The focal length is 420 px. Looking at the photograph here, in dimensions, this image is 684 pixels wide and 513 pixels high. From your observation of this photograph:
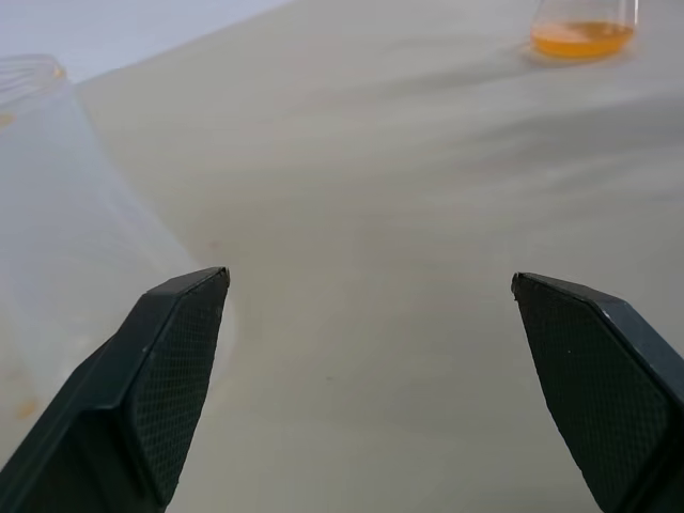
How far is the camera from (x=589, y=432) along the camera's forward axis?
0.072 meters

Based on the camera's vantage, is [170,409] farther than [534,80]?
No

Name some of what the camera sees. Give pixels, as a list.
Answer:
- clear vessel (581, 27)

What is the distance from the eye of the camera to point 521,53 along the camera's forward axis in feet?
1.242

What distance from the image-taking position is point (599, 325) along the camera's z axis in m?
0.069

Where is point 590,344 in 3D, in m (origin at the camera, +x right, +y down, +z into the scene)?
(0.043, 0.015, 0.072)

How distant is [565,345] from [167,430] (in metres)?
0.072

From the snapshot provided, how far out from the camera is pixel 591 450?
0.234 feet

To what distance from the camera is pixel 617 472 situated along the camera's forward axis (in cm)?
6.5

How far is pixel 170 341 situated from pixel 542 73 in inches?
15.02

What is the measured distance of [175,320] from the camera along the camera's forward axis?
70mm

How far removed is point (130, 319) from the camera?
6.9 centimetres

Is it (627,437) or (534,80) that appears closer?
(627,437)

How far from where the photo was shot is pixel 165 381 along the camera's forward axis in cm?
6.6

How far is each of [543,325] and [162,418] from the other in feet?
0.247

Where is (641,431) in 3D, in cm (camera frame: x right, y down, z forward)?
(4.4, 2.5, 6.0)

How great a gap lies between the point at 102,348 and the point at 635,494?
0.273 feet
